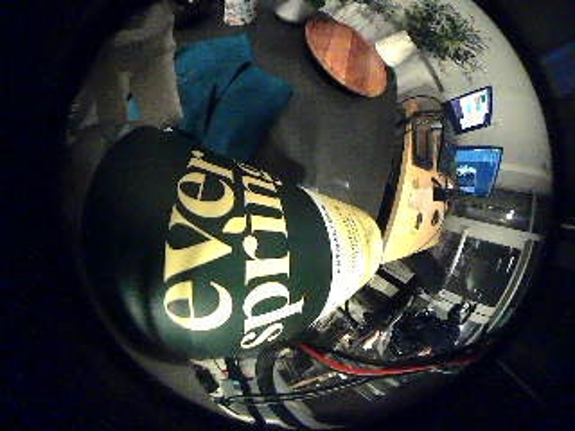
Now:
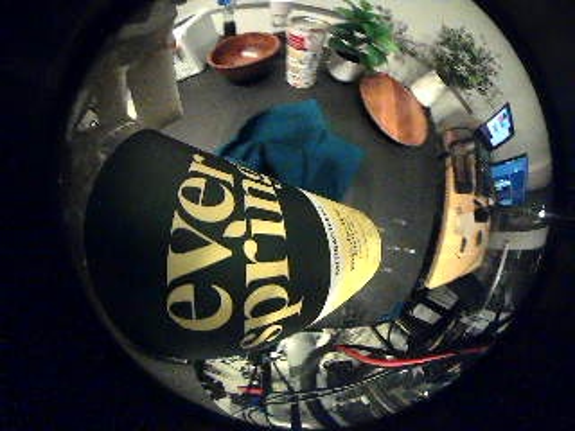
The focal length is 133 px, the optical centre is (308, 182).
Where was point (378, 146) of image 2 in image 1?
[318, 88]
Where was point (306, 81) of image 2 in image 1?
[241, 17]
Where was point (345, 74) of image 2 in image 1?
[290, 13]
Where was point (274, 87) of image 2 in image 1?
[206, 27]
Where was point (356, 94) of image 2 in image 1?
[300, 34]
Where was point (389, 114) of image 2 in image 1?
[338, 58]
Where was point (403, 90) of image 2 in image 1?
[362, 43]
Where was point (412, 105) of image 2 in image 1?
[371, 58]
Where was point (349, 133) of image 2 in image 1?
[281, 69]
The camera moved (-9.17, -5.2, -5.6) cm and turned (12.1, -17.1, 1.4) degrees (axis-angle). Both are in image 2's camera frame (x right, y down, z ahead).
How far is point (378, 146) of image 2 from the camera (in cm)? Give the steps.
In image 1: (318, 88)
Lens distortion: too large to triangulate
Estimated depth ~ 33.1 cm
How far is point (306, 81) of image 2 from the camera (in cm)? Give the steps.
In image 1: (241, 17)
Lens distortion: too large to triangulate
Estimated depth ~ 29.5 cm
